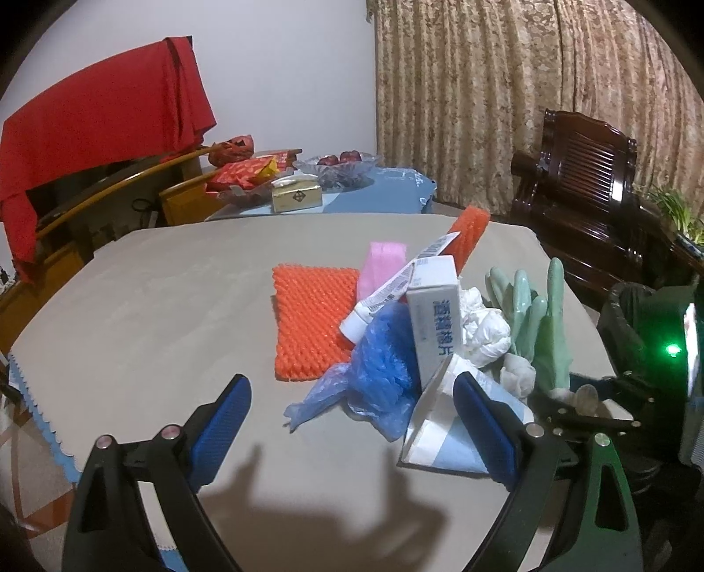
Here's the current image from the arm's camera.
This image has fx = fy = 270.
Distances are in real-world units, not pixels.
- dist the spot at pixel x=367, y=107 to the spot at pixel x=309, y=167: 6 feet
- range to the spot at pixel x=448, y=187: 7 feet
- lens-to-spot at pixel x=309, y=167 distance: 2 feet
